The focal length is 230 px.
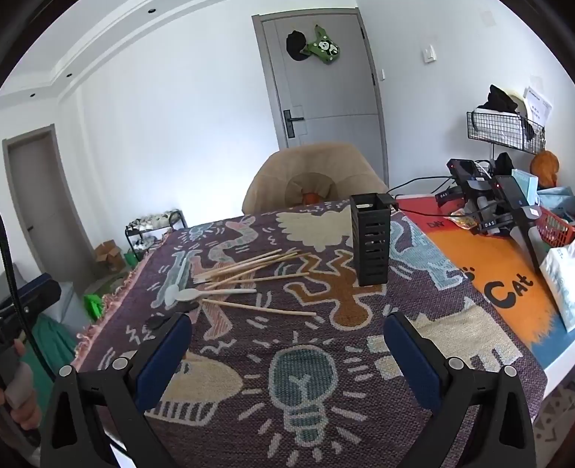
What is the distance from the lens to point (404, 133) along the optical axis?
1285mm

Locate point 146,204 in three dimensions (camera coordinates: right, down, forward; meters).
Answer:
(-1.386, -0.307, 1.948)

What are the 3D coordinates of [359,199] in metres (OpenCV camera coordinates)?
(0.109, -0.052, 0.332)

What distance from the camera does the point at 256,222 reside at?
0.630 meters

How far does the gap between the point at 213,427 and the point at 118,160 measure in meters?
2.412

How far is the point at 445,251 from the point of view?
0.363 meters

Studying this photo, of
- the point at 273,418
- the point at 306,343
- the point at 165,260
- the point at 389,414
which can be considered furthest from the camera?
the point at 165,260

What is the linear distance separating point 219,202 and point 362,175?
1.487m

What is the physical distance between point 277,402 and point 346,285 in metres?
0.202

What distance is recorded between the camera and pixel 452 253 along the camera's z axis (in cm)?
35.1

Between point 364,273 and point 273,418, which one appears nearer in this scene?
point 273,418

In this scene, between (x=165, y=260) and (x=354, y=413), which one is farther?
(x=165, y=260)

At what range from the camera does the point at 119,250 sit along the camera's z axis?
2.151 m

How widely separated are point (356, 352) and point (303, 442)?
4.69 inches

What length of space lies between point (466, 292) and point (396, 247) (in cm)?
16.8

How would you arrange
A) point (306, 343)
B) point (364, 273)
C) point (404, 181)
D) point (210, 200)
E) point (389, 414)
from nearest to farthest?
point (389, 414)
point (306, 343)
point (364, 273)
point (404, 181)
point (210, 200)

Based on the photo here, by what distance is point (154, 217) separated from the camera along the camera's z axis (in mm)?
1859

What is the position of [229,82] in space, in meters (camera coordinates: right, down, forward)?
(-0.450, -1.194, 1.478)

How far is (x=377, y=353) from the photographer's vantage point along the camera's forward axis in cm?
21.8

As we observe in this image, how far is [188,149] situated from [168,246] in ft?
4.715

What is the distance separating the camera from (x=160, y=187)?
1867 mm

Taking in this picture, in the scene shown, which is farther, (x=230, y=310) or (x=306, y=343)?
(x=230, y=310)

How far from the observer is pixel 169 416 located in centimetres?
17.2
